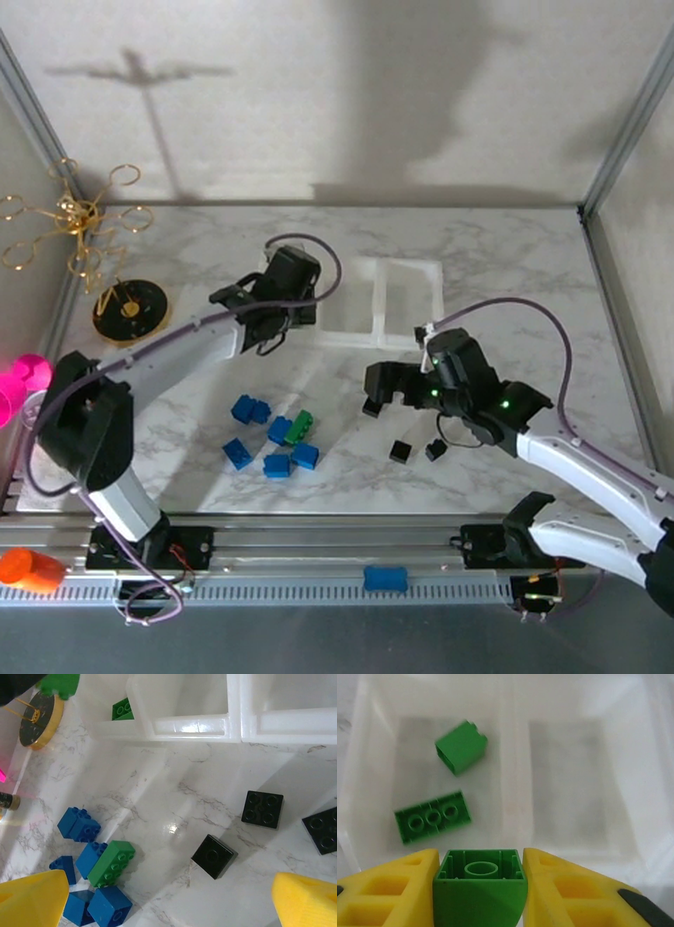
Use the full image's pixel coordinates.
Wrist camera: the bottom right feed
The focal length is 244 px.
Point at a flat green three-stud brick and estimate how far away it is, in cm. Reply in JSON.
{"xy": [431, 817], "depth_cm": 22.0}
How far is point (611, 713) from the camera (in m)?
0.24
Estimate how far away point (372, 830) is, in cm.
19.4
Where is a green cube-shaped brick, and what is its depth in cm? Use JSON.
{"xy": [460, 747], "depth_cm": 22.6}
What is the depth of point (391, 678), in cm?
19.9
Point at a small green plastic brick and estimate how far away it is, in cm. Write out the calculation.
Pixel: (478, 902)
Endpoints: (433, 893), (526, 893)
Apparent size = 526 - 433 = 93 px
True size ≈ 3.0 cm
Depth = focal length × true size / apparent size = 244 × 3.0 / 93 = 7.9 cm
